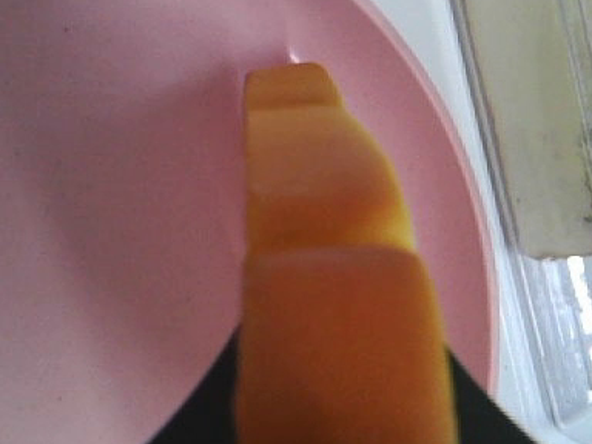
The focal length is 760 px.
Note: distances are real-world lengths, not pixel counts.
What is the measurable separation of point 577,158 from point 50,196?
0.139 meters

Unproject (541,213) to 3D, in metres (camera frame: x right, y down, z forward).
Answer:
(0.076, -0.003, 0.232)

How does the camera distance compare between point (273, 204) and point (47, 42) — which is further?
point (47, 42)

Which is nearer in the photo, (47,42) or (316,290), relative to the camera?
(316,290)

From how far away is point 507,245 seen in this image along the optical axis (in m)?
0.250

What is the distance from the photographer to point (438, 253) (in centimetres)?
21.0

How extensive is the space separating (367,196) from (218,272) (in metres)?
0.107

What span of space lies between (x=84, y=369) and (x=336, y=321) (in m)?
0.121

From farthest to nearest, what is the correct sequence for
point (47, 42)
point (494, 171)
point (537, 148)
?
1. point (494, 171)
2. point (537, 148)
3. point (47, 42)

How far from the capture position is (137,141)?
0.181m

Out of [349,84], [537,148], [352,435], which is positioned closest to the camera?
[352,435]

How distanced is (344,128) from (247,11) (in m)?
0.083

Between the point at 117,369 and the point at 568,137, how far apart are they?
0.134m

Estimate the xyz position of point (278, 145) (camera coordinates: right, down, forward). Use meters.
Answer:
(-0.002, -0.011, 0.106)

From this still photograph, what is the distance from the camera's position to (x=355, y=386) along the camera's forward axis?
69mm

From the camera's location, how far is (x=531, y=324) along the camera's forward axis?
25.6cm

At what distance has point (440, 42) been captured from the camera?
232 millimetres

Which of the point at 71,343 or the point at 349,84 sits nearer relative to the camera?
the point at 71,343

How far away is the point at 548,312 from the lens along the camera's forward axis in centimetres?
25.6

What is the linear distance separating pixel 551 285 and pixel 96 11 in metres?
0.163

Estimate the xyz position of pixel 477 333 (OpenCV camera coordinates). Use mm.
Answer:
(49, 30, 208)

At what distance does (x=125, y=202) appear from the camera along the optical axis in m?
0.181

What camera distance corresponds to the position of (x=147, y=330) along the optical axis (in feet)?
0.606
